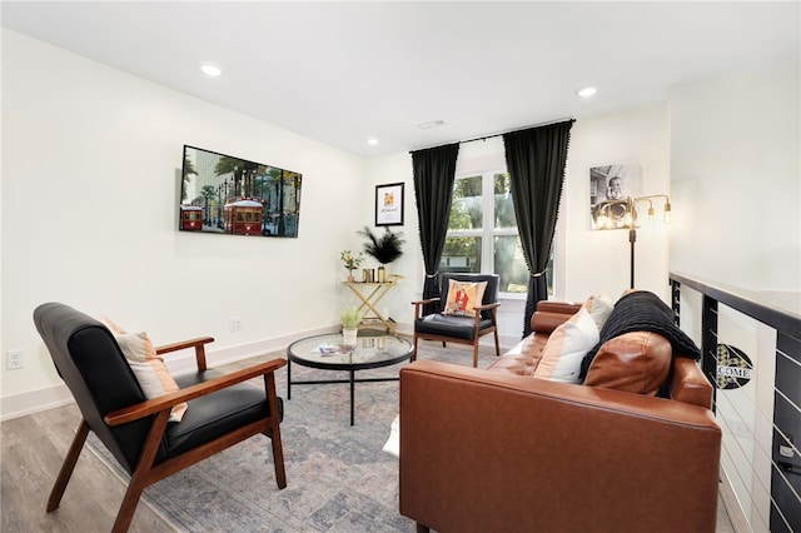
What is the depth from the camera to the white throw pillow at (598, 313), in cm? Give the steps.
Edges: (588, 296), (605, 323)
Actual size across the line of sight ≈ 17.8 cm
Size in pixels = √((605 − 588)² + (323 − 296)²) = 32 px
Focal length ≈ 350 px
Depth = focal length × actual size ÷ size in pixels = 350 × 17.8 ÷ 32 = 194.7 cm
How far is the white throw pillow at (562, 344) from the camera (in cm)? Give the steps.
Edges: (585, 307), (549, 380)
Actual size across the line of sight ≈ 30.7 cm
Size in pixels = √((585 − 549)² + (380 − 307)²) = 81 px
Depth = focal length × actual size ÷ size in pixels = 350 × 30.7 ÷ 81 = 132.7 cm
